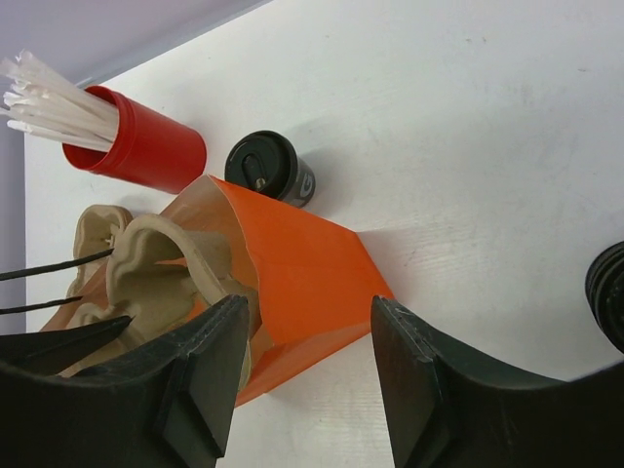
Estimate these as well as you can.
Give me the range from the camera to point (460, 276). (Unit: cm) About 41.1 centimetres
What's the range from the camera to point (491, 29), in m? About 0.425 metres
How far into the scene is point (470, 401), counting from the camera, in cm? About 4.9 centimetres
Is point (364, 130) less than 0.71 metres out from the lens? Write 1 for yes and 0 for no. 1
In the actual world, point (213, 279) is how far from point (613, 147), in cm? About 39.6 centimetres
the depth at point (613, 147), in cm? About 36.6 centimetres
